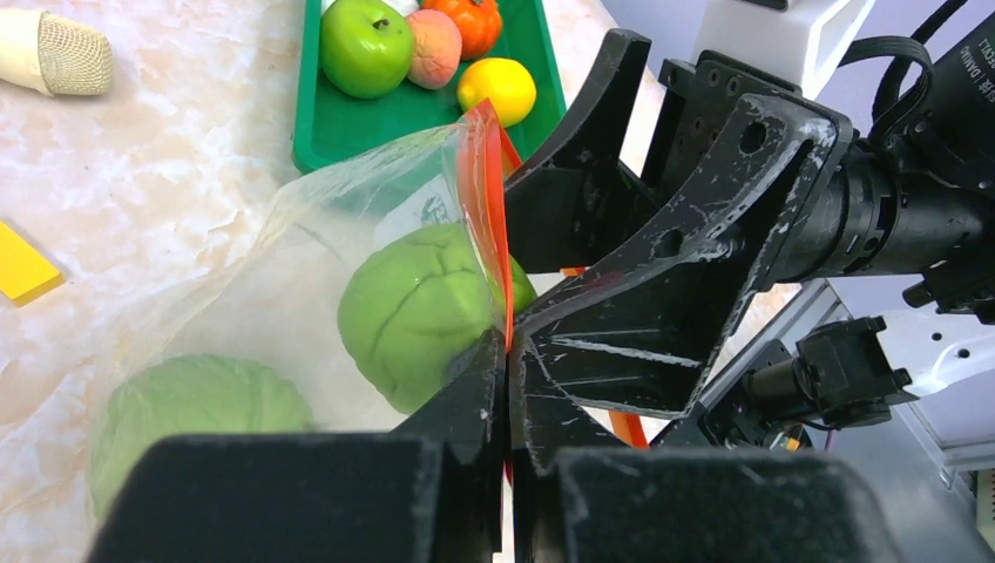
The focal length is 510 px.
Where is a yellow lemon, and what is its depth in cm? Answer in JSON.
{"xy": [495, 79], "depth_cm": 46.6}
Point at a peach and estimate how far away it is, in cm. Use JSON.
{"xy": [433, 26], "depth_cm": 44.9}
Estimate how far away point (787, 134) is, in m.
0.114
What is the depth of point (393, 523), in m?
0.031
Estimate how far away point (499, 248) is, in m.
0.131
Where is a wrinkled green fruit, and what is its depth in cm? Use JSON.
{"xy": [415, 317], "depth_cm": 12.9}
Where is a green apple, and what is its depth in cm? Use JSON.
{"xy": [367, 38], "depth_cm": 39.3}
